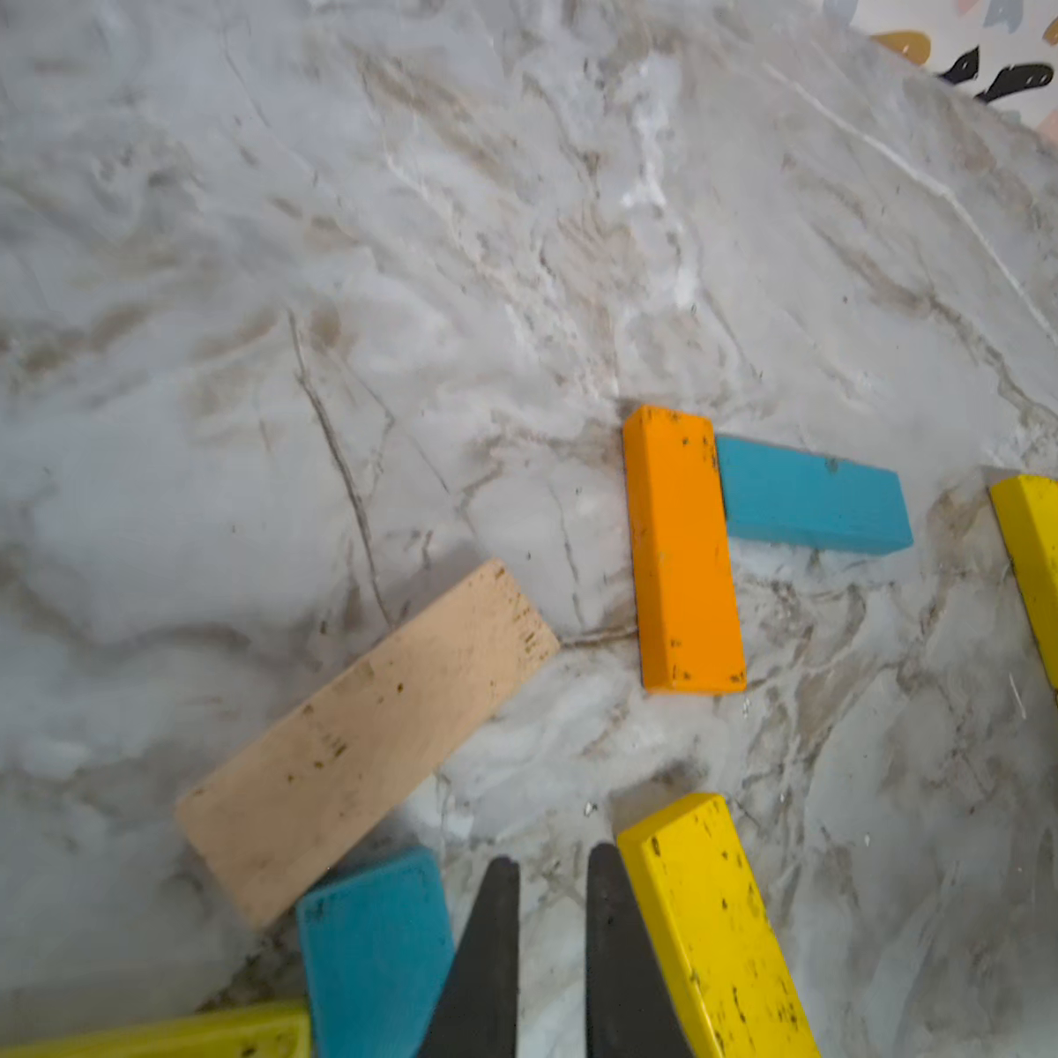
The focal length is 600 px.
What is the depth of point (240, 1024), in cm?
11.6
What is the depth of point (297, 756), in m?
0.13
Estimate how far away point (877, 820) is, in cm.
20.1
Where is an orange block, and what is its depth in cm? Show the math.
Location: (680, 541)
Edges: (670, 411), (696, 692)
Span in pixels = √((696 - 670)² + (692 - 411)²) = 282 px
True span ≈ 8.7 cm
Distance = focal length × true span / span in pixels = 600 × 8.7 / 282 = 18.5 cm
